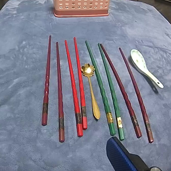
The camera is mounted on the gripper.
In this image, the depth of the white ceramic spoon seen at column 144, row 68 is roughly 346 mm.
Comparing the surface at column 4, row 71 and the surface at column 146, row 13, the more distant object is the surface at column 146, row 13.
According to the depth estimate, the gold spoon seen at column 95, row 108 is 274 mm from the camera.
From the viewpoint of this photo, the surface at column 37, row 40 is 377 mm away.
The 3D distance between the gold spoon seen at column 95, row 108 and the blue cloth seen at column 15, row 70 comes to 181 mm.
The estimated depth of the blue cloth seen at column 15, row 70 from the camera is 304 mm.
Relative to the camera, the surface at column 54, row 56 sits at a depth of 346 mm.
